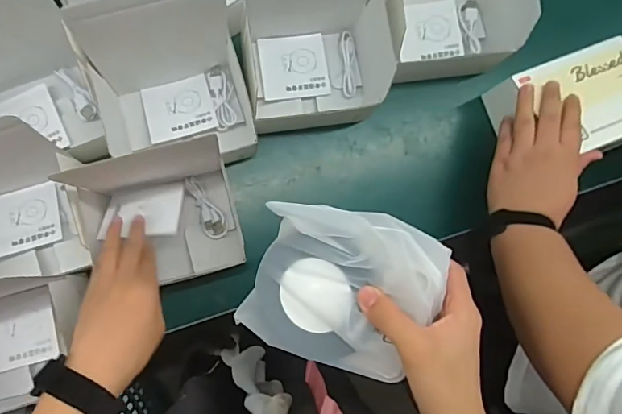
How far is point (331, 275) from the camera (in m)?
0.36
